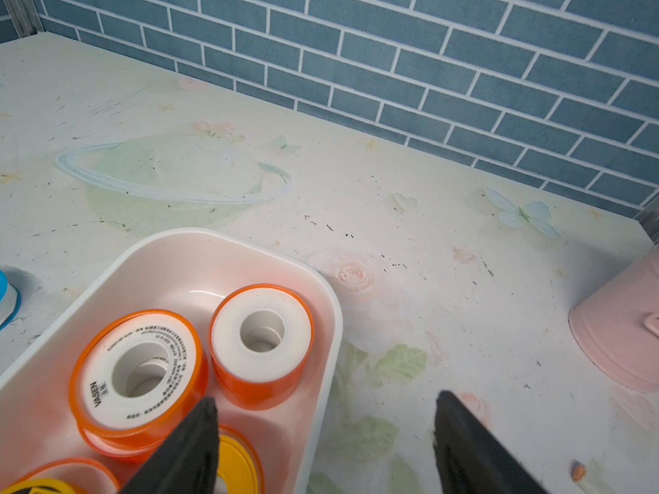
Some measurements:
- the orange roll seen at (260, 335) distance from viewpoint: 24cm
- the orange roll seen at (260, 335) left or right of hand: left
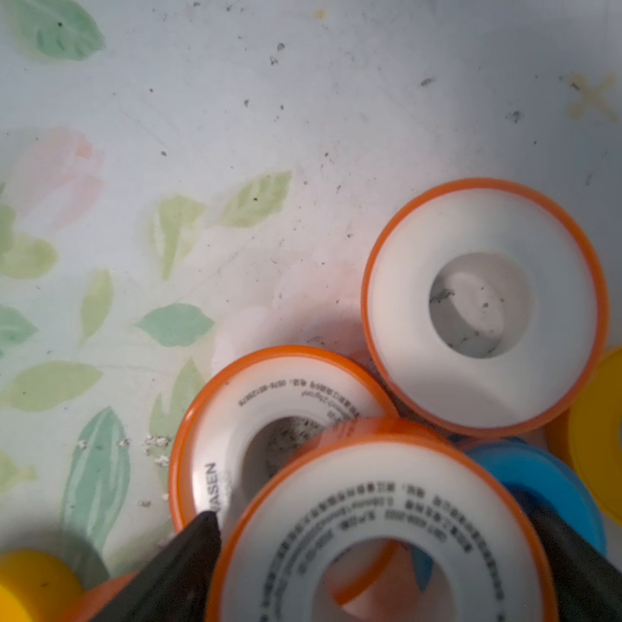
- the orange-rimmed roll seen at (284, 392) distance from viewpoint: 10cm
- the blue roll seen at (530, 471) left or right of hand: right
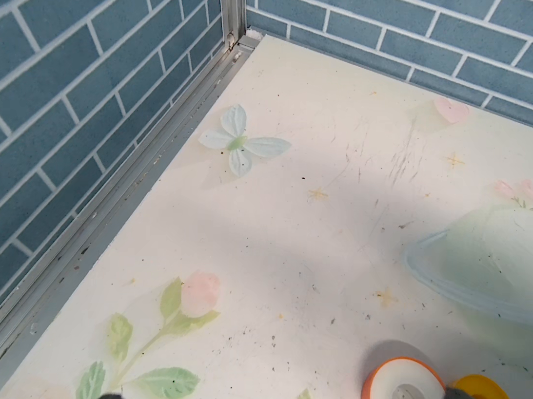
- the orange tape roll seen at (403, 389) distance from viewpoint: 31cm
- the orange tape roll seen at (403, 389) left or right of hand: right
